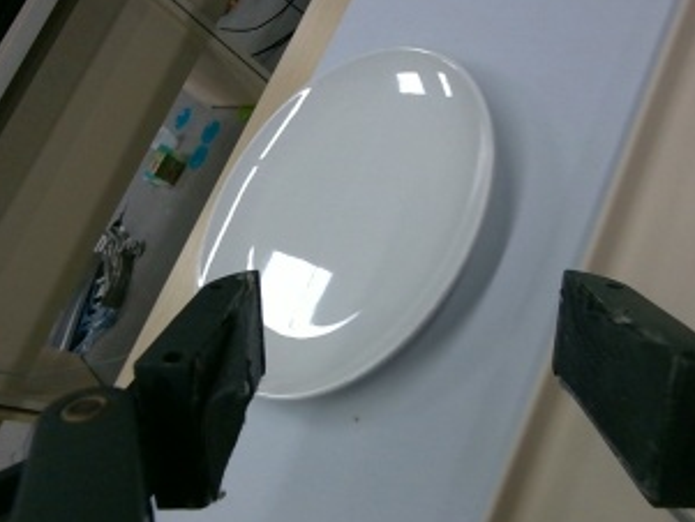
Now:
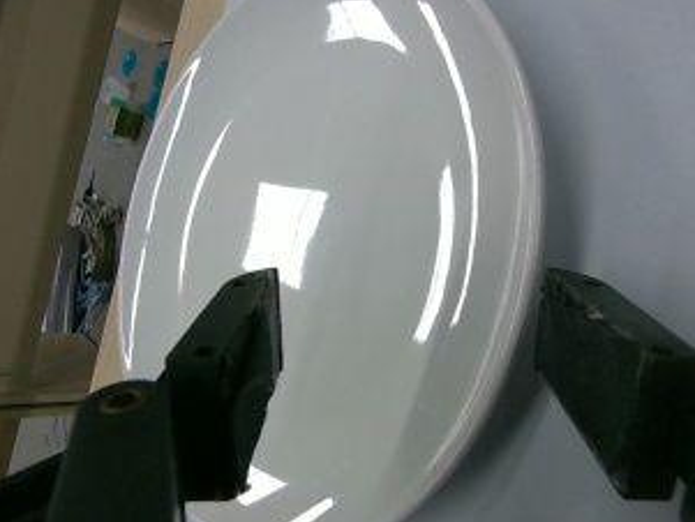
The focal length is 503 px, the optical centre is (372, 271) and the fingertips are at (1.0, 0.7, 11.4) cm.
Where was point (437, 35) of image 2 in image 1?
[448, 97]
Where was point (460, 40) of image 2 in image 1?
[460, 102]
